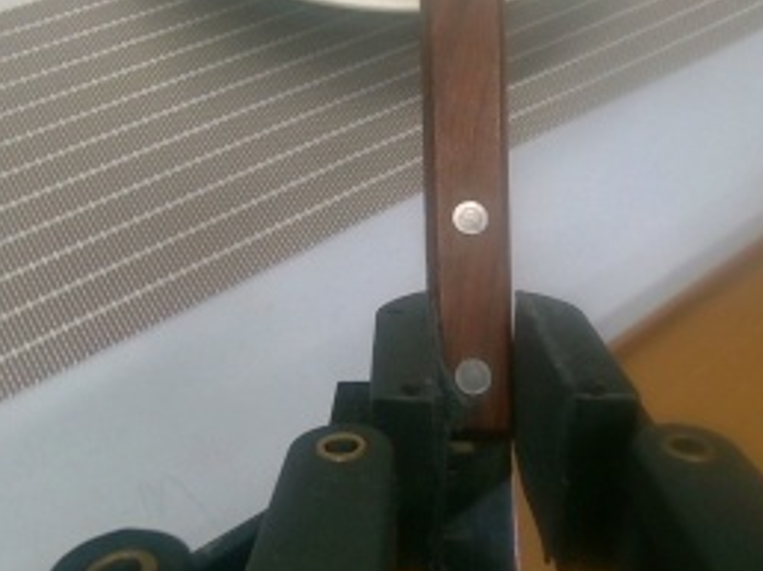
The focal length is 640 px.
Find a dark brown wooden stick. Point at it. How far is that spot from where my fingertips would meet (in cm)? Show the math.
Where the fingertips would meet: at (466, 377), depth ~ 11.2 cm
Dark brown wooden stick: at (471, 140), depth ~ 10.2 cm
Forward = object depth - fingertip depth = 10.2 - 11.2 = -1.0 cm
Right of the fingertips ~ 0.0 cm
Down from the fingertips ~ -3.8 cm
Straight-line distance = sqrt(forward**2 + right**2 + down**2) = sqrt((-1.0)**2 + 0.0**2 + (-3.8)**2) = 3.9 cm
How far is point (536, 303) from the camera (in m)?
0.100
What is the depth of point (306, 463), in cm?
7.2
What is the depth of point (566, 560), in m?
0.082
